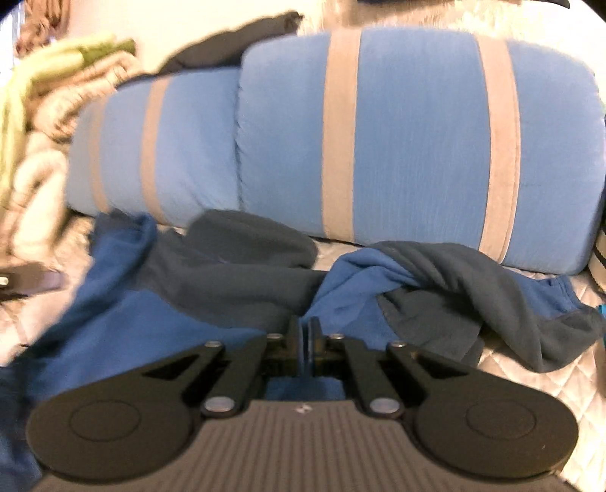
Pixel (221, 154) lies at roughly 43.9 centimetres from the camera.
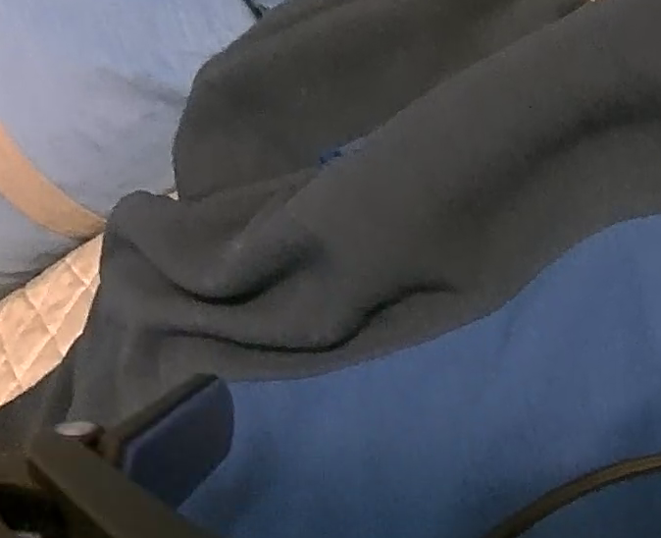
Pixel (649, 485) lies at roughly 16.4 centimetres from the camera.
